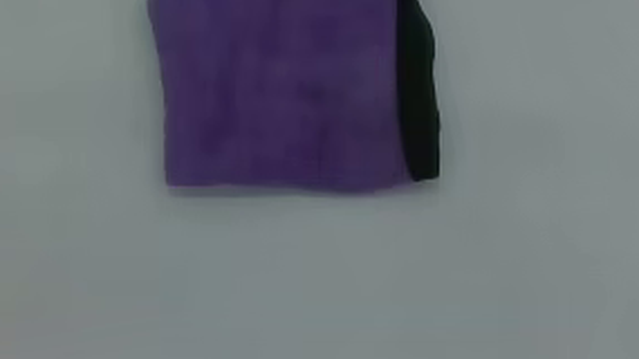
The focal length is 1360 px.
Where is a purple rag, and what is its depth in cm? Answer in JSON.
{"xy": [294, 50], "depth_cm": 57.5}
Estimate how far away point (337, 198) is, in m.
0.548
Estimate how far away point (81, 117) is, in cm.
56.6
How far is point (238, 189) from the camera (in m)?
0.550
